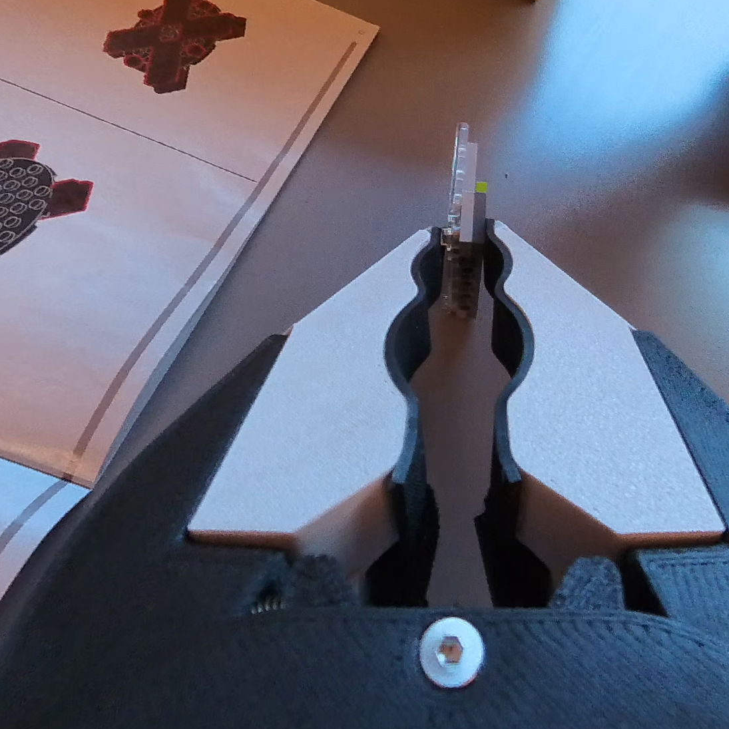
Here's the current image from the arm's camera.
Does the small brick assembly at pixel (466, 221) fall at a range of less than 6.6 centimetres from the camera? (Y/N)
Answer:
N
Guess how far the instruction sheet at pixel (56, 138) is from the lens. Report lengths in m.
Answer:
~0.181 metres
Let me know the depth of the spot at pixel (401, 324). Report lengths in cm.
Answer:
~9.9 centimetres
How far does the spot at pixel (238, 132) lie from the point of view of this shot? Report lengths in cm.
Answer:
~19.0 centimetres
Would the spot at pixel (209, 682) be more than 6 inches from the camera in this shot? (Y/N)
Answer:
N
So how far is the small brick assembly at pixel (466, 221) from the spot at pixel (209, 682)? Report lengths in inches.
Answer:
~4.2 inches
